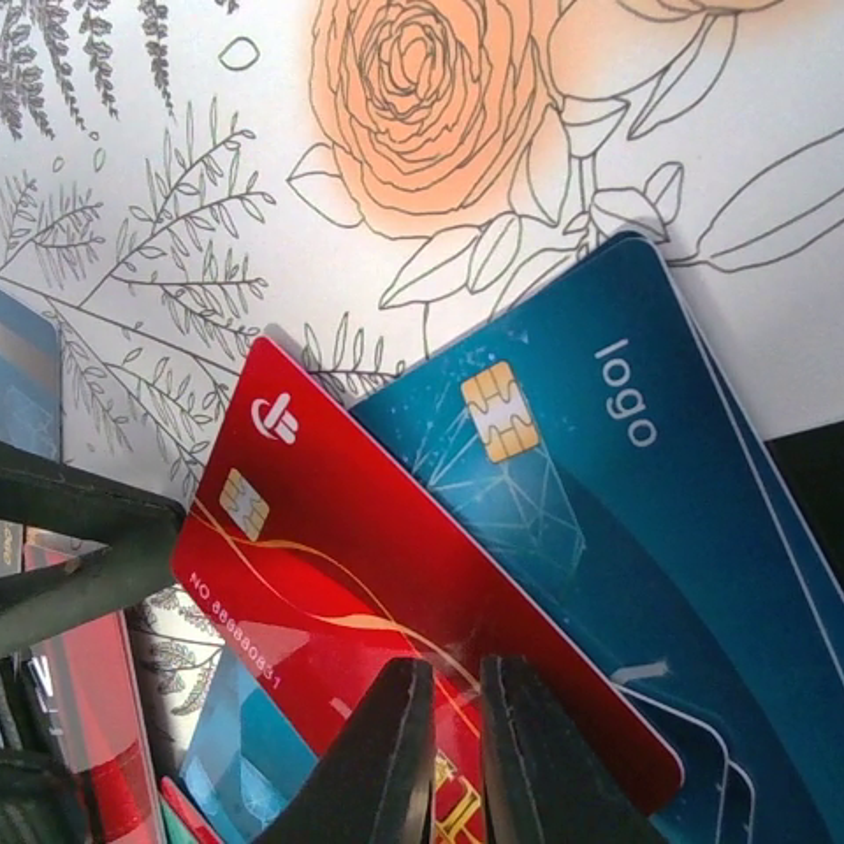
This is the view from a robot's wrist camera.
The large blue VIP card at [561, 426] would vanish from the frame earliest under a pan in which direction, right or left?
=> left
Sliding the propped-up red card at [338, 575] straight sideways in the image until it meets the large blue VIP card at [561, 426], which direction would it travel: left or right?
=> right
